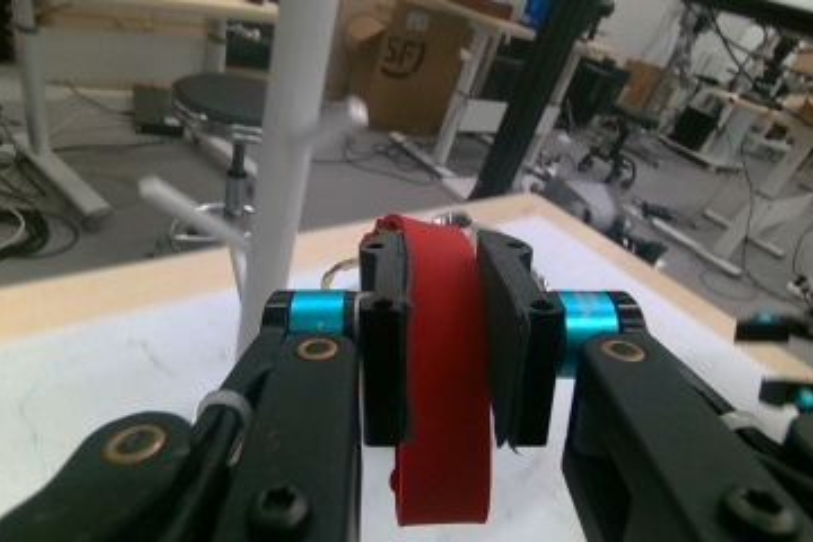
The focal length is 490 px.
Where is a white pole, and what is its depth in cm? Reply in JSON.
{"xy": [278, 224], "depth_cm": 21.2}
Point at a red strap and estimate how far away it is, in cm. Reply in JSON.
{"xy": [441, 459], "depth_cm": 9.7}
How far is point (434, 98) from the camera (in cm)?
274.3
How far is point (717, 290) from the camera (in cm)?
235.7
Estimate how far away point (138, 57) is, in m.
1.591
